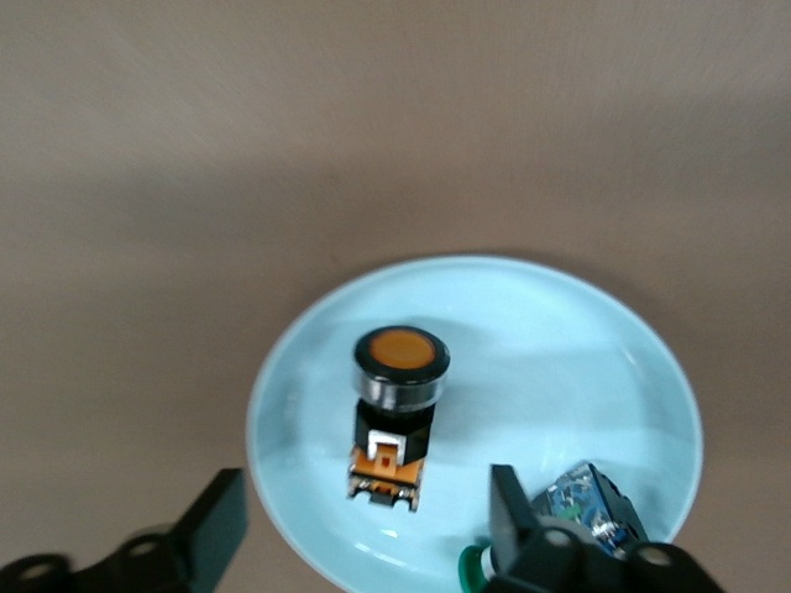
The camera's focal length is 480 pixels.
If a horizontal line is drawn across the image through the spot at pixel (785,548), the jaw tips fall above it.
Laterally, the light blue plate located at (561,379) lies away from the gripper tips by 8 cm right.
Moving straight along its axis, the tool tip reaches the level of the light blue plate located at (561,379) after 4 cm.
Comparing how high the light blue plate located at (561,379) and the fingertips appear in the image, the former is higher.
